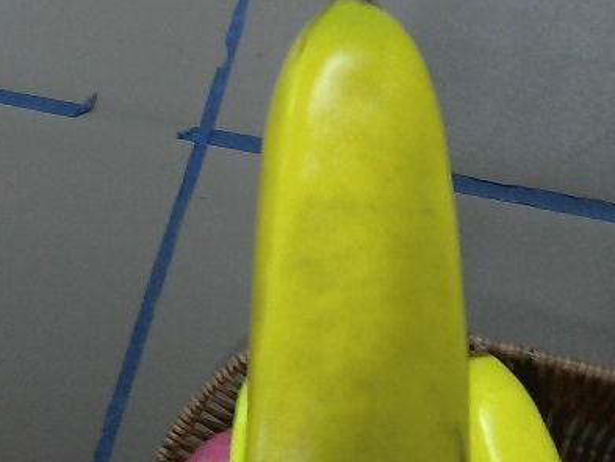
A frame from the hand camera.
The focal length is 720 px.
* **farther from viewpoint point (197, 66) vs point (343, 118):** point (197, 66)
* **point (82, 453) or point (532, 393) farther away:** point (82, 453)
* **depth to point (216, 210):** 17 inches
